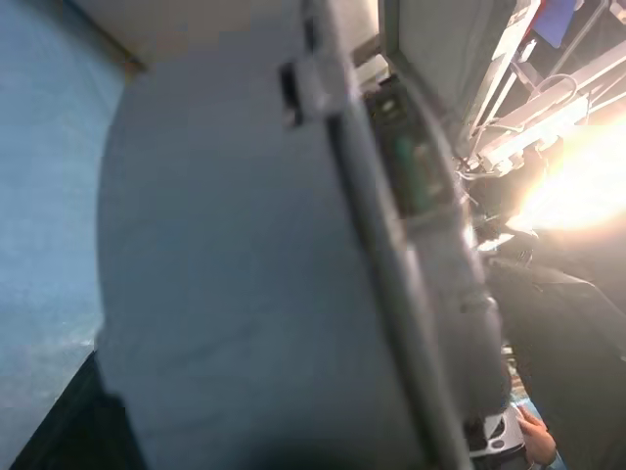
<question>Compute the depth of the spot at pixel (x=339, y=212) in camera coordinates. Give it in m.</question>
<answer>around 0.049 m</answer>
<question>When you look at this picture and think about how far things are from the camera, which would you say is nearer, the spot at pixel (x=80, y=384) or the spot at pixel (x=101, y=81)?</question>
<answer>the spot at pixel (x=80, y=384)</answer>
<question>I'd like the distance from the camera to the spot at pixel (x=40, y=272). Give it in m.</question>
<answer>around 0.185 m</answer>
<question>Estimate depth: the spot at pixel (x=31, y=388). Give it in m.</question>
<answer>around 0.150 m</answer>
<question>Distance of the spot at pixel (x=618, y=323) from camera < 0.09 m? Answer yes or no.</question>
<answer>yes</answer>
<question>What depth does the camera see the spot at pixel (x=358, y=442) at? Give it in m.</question>
<answer>around 0.049 m</answer>
<question>The spot at pixel (x=101, y=81) to the spot at pixel (x=618, y=323), how far? Give it in m.</question>
<answer>around 0.460 m</answer>
